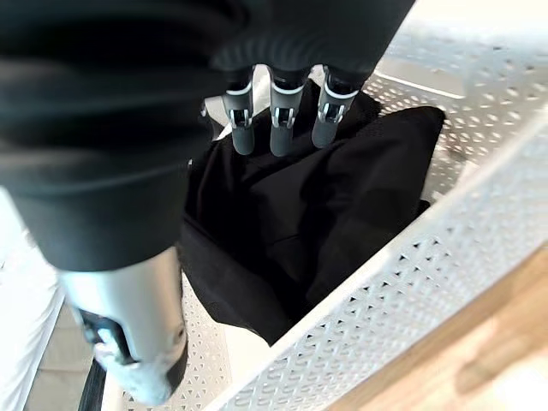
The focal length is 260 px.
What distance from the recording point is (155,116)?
5.1 cm

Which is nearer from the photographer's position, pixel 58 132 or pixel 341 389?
pixel 58 132

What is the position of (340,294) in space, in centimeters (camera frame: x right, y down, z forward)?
(3.7, 4.0, 12.9)

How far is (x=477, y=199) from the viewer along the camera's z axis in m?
0.12

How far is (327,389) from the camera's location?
0.22 metres

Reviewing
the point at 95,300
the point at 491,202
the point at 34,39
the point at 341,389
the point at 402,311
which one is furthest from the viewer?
the point at 341,389

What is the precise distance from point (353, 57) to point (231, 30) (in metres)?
0.04

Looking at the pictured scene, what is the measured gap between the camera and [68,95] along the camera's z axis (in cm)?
4.1

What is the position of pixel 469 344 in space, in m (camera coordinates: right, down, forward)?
(0.161, 0.103, 0.204)

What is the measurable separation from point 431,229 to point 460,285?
0.320 feet

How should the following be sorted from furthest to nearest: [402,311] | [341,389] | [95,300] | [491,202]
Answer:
[341,389]
[402,311]
[491,202]
[95,300]

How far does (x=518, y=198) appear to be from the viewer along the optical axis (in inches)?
5.15

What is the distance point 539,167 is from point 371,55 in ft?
0.36

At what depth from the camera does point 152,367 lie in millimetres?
76

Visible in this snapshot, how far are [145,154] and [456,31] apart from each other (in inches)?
8.06

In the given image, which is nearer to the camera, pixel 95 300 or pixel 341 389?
pixel 95 300

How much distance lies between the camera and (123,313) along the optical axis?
0.211ft

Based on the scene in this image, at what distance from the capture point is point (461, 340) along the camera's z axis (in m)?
0.21

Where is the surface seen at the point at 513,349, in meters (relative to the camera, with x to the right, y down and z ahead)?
(0.178, 0.097, 0.183)

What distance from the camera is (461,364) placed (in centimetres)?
20.3

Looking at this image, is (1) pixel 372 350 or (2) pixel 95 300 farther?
(1) pixel 372 350

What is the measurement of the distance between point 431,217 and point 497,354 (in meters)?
0.16

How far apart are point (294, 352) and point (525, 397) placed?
0.543 feet
